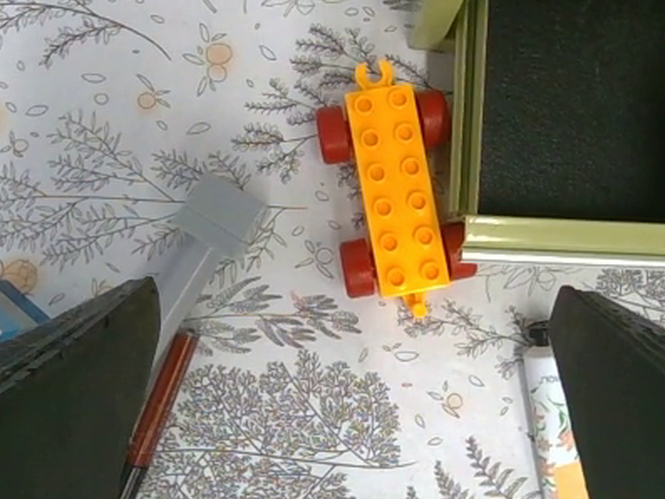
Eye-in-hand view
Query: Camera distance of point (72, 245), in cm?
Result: 35.4 cm
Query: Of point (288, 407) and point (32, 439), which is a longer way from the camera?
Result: Point (288, 407)
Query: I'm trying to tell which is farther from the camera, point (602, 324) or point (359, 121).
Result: Point (359, 121)
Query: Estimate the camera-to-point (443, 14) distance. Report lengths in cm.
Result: 30.7 cm
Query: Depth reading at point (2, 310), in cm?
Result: 31.6 cm
